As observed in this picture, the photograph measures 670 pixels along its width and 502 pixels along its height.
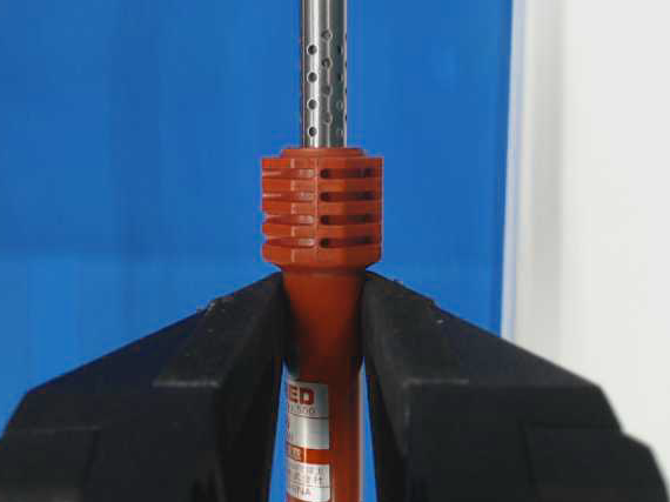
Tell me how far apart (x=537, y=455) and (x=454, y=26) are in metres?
0.257

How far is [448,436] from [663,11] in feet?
0.961

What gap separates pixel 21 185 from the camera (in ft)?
0.945

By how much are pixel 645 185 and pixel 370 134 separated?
0.119 m

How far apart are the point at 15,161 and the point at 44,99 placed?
0.085 ft

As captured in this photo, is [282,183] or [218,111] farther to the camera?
[218,111]

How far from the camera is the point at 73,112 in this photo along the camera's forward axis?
0.287 metres

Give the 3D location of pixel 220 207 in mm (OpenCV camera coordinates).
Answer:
(-45, -17, 299)

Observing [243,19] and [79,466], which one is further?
[243,19]

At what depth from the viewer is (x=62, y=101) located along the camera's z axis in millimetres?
286

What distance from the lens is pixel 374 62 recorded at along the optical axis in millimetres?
300

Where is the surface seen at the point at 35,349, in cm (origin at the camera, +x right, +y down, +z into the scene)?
(-11.7, 3.9, 29.6)

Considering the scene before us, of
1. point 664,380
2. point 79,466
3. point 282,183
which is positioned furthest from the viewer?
point 664,380

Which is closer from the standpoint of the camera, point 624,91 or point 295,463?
point 295,463

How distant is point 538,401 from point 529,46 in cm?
25.6

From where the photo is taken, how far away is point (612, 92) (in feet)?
1.033

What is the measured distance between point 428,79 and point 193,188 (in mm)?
102

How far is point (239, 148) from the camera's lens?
0.974ft

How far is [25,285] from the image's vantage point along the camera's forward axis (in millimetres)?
293

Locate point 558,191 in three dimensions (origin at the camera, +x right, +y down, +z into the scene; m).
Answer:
(0.092, -0.025, 0.316)

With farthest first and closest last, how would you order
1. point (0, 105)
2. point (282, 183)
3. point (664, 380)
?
point (664, 380) → point (0, 105) → point (282, 183)

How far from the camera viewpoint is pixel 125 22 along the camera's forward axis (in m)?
0.285

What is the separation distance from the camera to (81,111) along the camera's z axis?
28.8 centimetres
